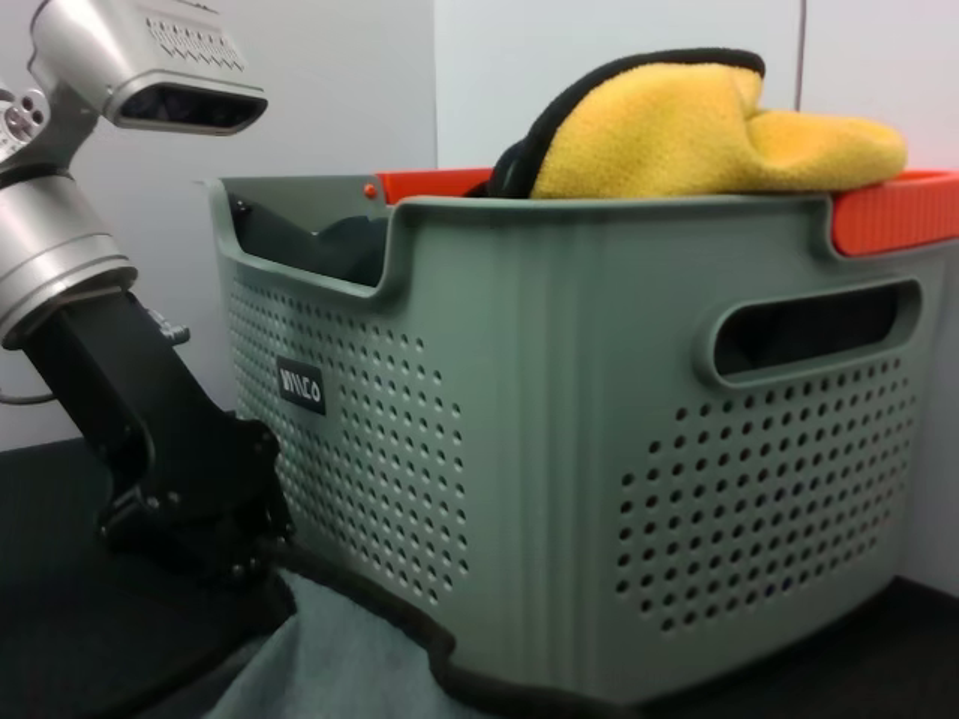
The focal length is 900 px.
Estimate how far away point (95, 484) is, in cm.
59.2
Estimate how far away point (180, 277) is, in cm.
71.1
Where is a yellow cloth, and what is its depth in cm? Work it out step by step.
Location: (664, 131)
Edge pixels: (557, 133), (873, 122)
Size in pixels = √((873 − 557)² + (133 − 122)²) = 316 px
Real size ≈ 11.3 cm
Distance from the camera = focal length × real size ÷ size in pixels = 900 × 11.3 ÷ 316 = 32.2 cm
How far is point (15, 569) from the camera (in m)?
0.47
